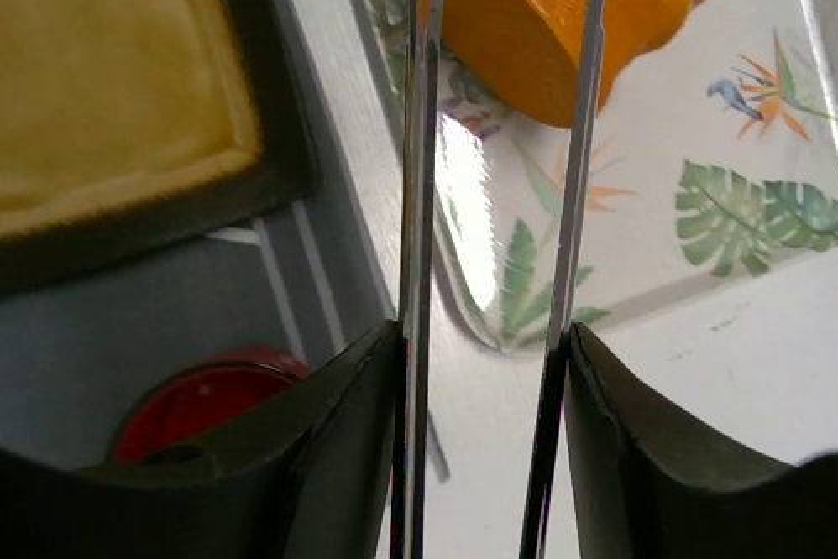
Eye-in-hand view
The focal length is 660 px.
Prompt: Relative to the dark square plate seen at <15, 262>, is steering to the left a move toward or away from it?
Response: toward

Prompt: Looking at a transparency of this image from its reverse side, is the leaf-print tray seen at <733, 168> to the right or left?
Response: left

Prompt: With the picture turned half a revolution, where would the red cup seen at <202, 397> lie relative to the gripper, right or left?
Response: right

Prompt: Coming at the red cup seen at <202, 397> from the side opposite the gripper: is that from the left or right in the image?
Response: left

